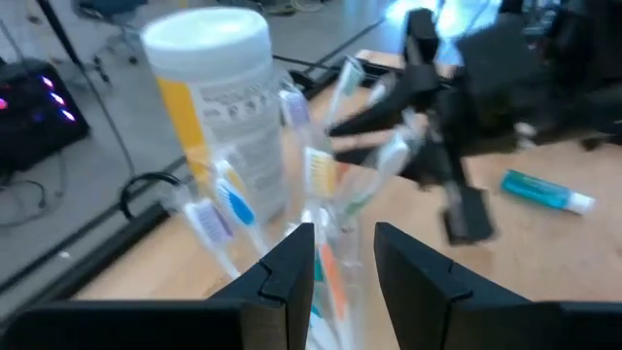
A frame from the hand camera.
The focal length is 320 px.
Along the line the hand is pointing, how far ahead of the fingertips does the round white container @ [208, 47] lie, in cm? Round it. 16
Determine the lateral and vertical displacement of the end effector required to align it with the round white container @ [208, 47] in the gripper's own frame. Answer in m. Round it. left 0.09, up 0.07
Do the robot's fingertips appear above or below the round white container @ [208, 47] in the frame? below
